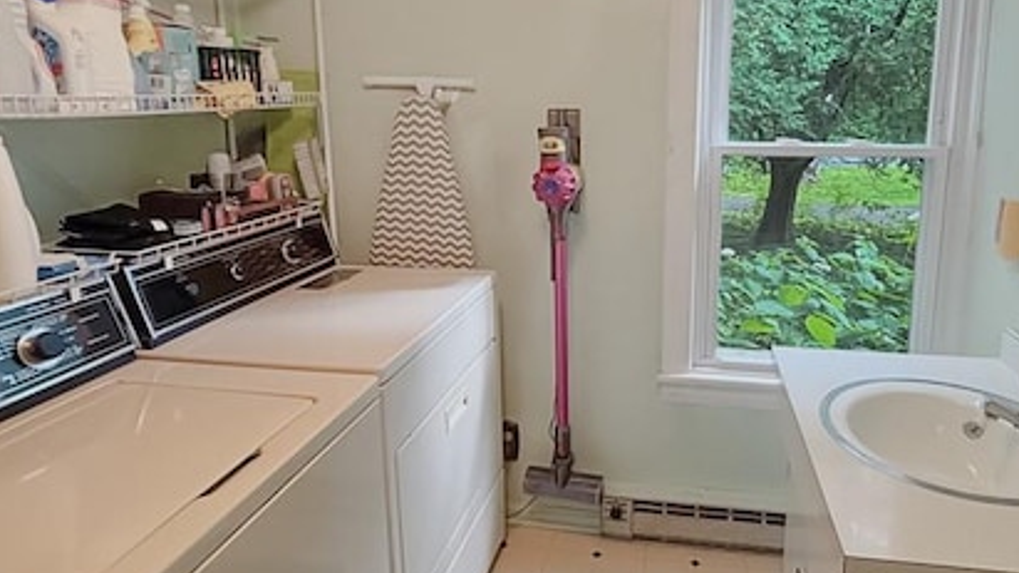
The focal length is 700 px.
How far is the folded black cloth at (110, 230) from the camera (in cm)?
153.1
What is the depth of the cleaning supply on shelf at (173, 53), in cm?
161.9
